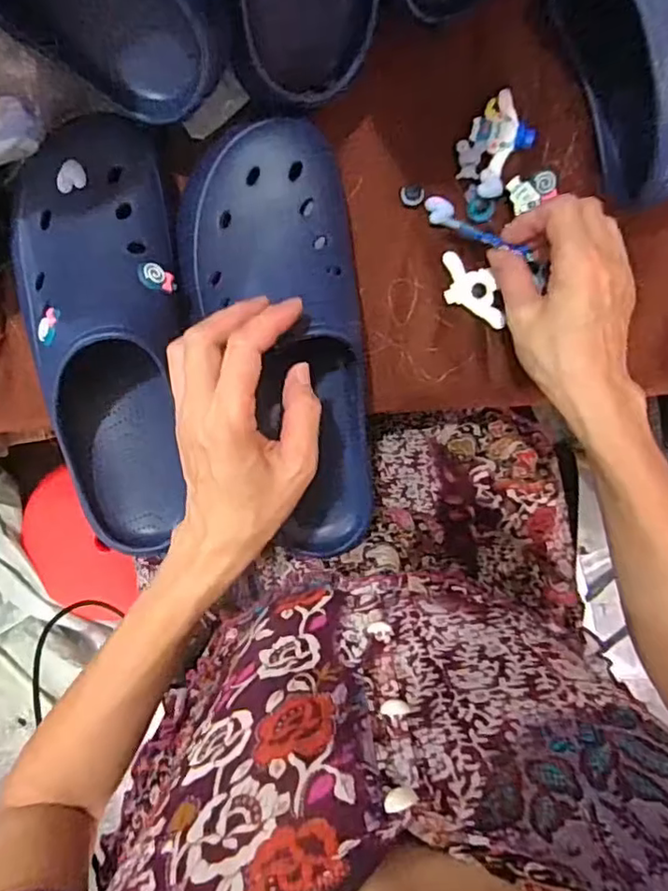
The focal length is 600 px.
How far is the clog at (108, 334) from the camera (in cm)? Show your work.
Edge pixels: (88, 114), (122, 552)
Actual size ≈ 29.0 cm
Size in pixels = √((122 − 88)² + (552 − 114)²) = 439 px
Distance = focal length × actual size / size in pixels = 600 × 29.0 / 439 = 39.6 cm
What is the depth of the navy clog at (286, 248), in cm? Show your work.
Edge pixels: (250, 122), (303, 554)
Actual size ≈ 28.4 cm
Size in pixels = √((303 − 250)² + (554 − 122)²) = 435 px
Distance = focal length × actual size / size in pixels = 600 × 28.4 / 435 = 39.2 cm
